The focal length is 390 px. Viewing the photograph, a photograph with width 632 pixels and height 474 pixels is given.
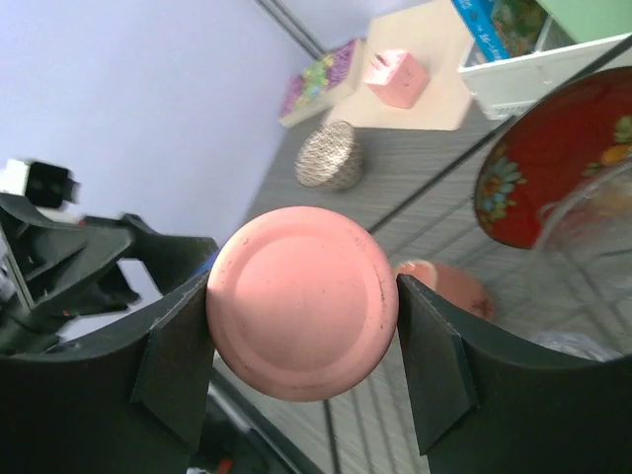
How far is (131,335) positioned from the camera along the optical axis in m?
0.083

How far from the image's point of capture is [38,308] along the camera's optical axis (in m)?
0.256

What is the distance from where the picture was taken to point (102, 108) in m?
0.661

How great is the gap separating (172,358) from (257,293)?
3.4 centimetres

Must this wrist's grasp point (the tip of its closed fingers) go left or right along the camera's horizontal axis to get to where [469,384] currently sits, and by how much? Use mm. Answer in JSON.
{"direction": "right", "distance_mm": 33}

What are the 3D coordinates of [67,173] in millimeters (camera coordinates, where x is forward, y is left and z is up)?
(361, 236, 60)

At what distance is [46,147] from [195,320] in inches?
26.66

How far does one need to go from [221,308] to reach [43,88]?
687 mm

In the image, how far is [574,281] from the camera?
33.5 centimetres

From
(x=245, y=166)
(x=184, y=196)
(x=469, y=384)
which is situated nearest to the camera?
(x=469, y=384)

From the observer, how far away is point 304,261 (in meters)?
0.119

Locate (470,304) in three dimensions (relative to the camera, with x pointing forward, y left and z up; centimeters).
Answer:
(32.5, -12.9, -5.7)

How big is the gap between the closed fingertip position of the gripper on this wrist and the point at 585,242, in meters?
0.201

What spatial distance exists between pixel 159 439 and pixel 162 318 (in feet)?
0.088

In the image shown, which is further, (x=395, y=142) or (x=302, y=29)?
(x=302, y=29)

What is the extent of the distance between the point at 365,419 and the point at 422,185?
293mm

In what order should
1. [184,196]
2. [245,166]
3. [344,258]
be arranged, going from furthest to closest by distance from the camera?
[245,166] > [184,196] > [344,258]

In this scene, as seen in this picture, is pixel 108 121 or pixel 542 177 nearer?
pixel 542 177

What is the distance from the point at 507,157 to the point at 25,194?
1.303 feet

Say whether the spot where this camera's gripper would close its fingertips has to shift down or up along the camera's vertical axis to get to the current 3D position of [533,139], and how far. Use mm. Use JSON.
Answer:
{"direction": "up", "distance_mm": 88}

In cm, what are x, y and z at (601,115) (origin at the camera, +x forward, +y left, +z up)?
(27.1, -20.2, 8.6)

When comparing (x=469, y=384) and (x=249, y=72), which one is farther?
(x=249, y=72)

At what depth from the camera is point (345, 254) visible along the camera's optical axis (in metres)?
0.119

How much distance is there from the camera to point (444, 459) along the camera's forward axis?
0.091 metres

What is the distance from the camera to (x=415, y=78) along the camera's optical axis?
0.569 metres

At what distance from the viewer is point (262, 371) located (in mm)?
115

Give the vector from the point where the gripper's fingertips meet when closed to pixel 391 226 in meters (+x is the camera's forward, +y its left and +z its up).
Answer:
(0.364, -0.101, 0.031)
